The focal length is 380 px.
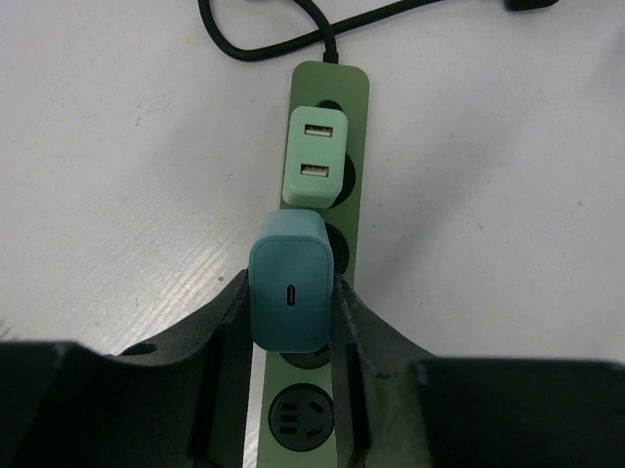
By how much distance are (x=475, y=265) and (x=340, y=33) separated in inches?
6.96

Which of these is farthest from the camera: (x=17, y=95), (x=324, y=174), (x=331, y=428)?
(x=17, y=95)

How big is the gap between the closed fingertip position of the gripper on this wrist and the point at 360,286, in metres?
0.10

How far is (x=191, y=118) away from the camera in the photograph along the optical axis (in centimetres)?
23.8

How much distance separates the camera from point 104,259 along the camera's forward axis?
230 millimetres

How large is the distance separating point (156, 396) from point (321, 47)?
0.24 metres

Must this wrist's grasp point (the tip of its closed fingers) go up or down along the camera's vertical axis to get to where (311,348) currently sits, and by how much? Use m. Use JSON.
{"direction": "down", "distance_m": 0.021}

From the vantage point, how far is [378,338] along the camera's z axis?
0.278 ft

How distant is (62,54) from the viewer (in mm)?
232

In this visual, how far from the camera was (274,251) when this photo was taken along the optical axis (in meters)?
0.12

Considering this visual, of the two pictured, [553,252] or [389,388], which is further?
[553,252]

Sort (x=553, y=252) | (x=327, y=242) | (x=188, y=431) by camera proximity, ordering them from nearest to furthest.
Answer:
(x=188, y=431)
(x=327, y=242)
(x=553, y=252)

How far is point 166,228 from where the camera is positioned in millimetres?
234

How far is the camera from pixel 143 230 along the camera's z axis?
233mm

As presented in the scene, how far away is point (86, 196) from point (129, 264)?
0.05 m

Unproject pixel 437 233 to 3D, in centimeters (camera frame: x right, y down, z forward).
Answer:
(8.2, -0.2, 25.0)

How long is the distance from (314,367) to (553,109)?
23.6 centimetres

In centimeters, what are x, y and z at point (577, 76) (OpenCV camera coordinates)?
(18.6, -11.2, 26.4)

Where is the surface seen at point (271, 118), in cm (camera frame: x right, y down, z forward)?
(-2.5, -7.5, 24.3)

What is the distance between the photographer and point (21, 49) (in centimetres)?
23.0

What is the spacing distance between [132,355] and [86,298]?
0.18 meters

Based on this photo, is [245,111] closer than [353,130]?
No

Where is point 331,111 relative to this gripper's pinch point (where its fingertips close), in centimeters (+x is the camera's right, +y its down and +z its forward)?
(1.5, -7.3, 2.1)

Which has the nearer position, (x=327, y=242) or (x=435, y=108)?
(x=327, y=242)

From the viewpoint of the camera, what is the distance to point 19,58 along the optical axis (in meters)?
0.23

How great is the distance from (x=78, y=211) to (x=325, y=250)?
0.18 m

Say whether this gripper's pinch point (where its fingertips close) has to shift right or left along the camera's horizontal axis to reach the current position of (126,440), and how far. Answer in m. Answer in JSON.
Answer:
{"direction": "left", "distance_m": 0.018}
